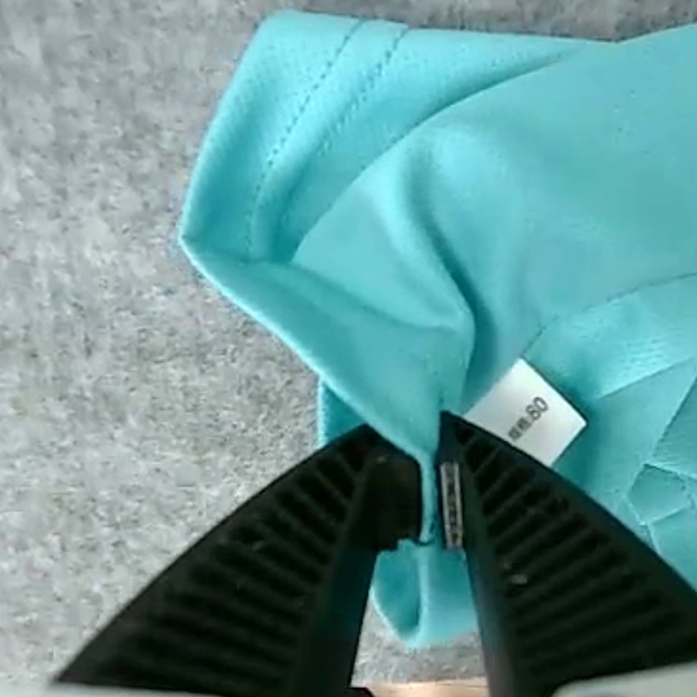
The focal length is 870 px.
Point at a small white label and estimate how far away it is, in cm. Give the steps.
Pixel: (529, 421)
Endpoints: (492, 386), (561, 452)
Size in the image = sqrt((561 - 492)^2 + (452 - 386)^2) = 95 px
Physical size: about 1.8 cm
Distance = focal length * physical size / size in the image = 870 * 1.8 / 95 = 16.5 cm
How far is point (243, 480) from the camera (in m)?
0.191
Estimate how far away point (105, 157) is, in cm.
15.7
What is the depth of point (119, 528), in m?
0.197
